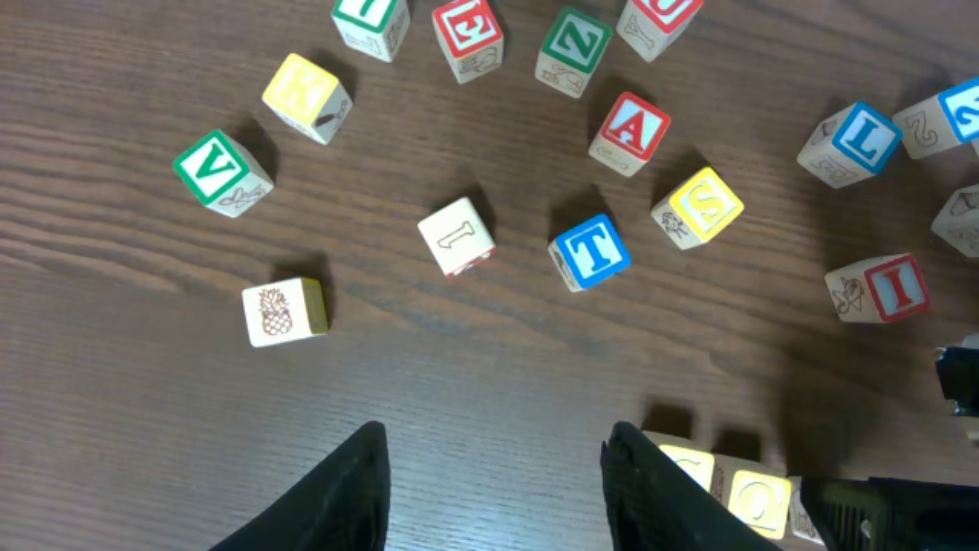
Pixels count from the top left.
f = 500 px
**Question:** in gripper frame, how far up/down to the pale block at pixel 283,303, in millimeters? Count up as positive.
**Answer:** -49

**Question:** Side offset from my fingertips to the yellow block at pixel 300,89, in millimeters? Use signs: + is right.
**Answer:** -99

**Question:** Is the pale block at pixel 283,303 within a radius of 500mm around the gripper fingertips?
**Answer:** Yes.

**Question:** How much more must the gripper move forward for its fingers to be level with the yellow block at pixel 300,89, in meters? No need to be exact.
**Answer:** 0.20

